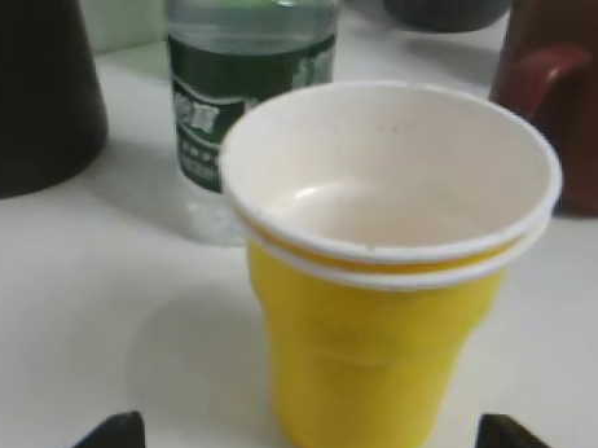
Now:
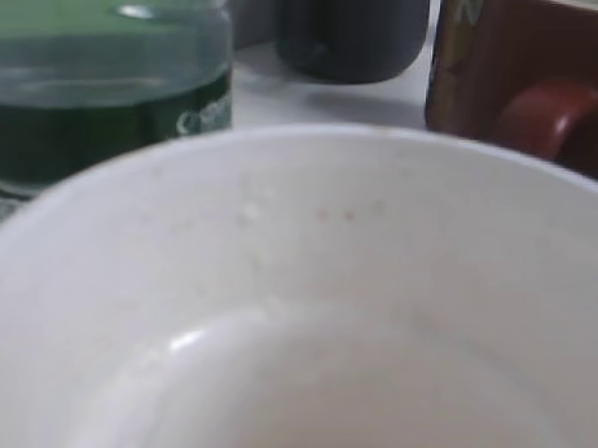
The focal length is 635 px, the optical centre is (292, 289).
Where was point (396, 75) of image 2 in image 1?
[482, 27]
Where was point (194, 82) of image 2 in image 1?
[310, 39]
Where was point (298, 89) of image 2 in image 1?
[399, 35]
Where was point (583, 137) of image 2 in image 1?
[578, 85]
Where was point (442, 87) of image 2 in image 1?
[512, 39]
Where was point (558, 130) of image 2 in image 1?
[550, 76]
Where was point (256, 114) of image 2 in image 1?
[360, 56]
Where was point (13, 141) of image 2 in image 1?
[208, 71]
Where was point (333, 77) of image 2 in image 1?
[429, 25]
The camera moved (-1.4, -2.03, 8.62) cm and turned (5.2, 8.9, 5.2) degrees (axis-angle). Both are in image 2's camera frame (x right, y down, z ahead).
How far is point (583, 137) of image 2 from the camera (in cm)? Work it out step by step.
Match in image 1: (578, 85)
Lens distortion: small
Without the rotation = (578, 85) rotated by (-5.2, -8.9, -5.2) degrees = (446, 137)
Shift in x = 446 − 583 = -137 px
Pixels from centre = 446 − 292 = 154 px
Depth = (focal length × move right − pixels from centre × move ahead) ÷ shift = (635 × (-1.4) − 154 × 8.62) ÷ (-137) = (-889 − 1327.48) ÷ (-137) = -2216.48 ÷ (-137) = 16.2 cm
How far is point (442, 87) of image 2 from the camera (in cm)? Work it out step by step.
Match in image 1: (512, 39)
Lens distortion: small
Without the rotation = (512, 39) rotated by (-5.2, -8.9, -5.2) degrees = (382, 98)
Shift in x = 382 − 442 = -60 px
Pixels from centre = 382 − 292 = 90 px
Depth = (focal length × move right − pixels from centre × move ahead) ÷ shift = (635 × (-1.4) − 90 × 8.62) ÷ (-60) = (-889 − 775.8) ÷ (-60) = -1664.8 ÷ (-60) = 27.7 cm
